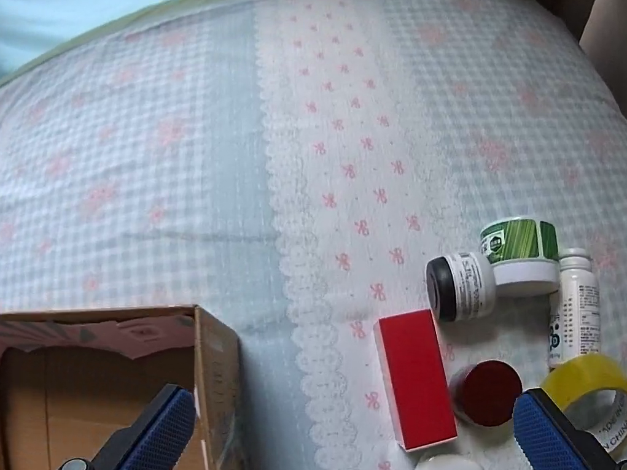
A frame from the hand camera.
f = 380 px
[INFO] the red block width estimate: 4.5 cm.
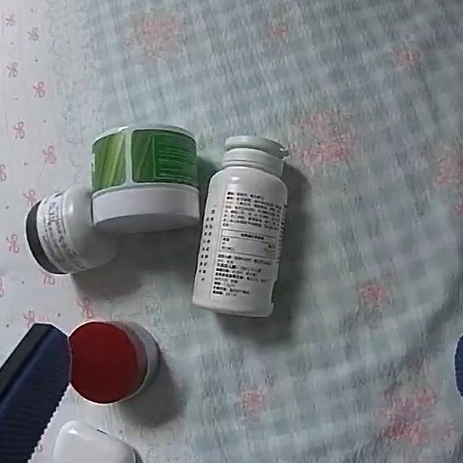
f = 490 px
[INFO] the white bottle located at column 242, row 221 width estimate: 4.8 cm.
